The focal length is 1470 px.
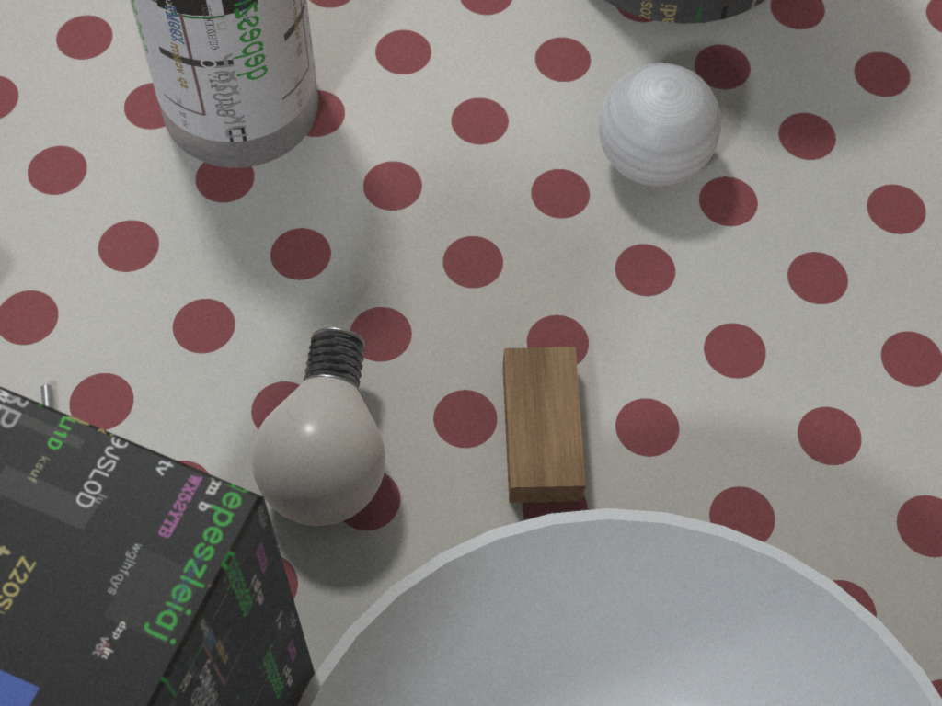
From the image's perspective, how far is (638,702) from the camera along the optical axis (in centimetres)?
40.6

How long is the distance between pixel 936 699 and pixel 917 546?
0.085 m

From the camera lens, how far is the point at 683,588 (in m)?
0.392

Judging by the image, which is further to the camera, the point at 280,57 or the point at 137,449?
the point at 280,57

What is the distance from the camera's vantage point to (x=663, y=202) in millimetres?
491

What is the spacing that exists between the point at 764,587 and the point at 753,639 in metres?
0.018

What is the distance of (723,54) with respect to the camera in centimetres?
51.9

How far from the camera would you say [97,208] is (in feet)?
1.592

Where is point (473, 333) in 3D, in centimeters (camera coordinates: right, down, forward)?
(0.1, -0.6, 46.7)

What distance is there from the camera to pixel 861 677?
0.375m

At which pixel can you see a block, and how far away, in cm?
[543,425], 43.9 cm

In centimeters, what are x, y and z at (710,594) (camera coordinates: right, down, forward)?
(6.4, 6.4, 39.1)

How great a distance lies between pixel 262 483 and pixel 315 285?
0.083 meters

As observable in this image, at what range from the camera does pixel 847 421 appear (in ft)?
1.494

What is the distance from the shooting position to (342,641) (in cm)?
36.2

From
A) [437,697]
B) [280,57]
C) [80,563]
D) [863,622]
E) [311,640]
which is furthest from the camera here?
[280,57]

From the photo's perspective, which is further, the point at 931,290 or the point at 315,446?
the point at 931,290

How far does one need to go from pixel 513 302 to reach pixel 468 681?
0.427 ft
